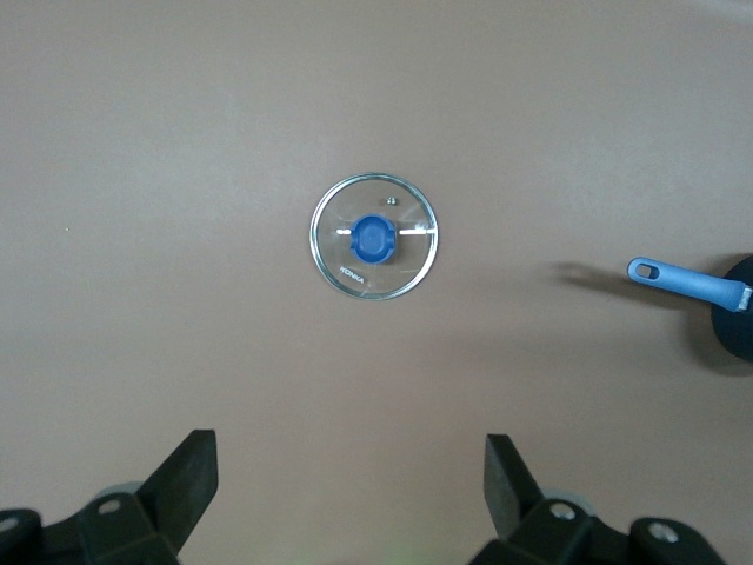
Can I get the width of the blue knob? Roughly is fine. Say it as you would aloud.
Five centimetres.
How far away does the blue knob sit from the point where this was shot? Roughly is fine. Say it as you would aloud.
Fifty-seven centimetres.
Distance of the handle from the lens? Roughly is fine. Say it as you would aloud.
Fifty-four centimetres.
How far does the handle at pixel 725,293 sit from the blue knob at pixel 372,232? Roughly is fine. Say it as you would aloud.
Forty-three centimetres.
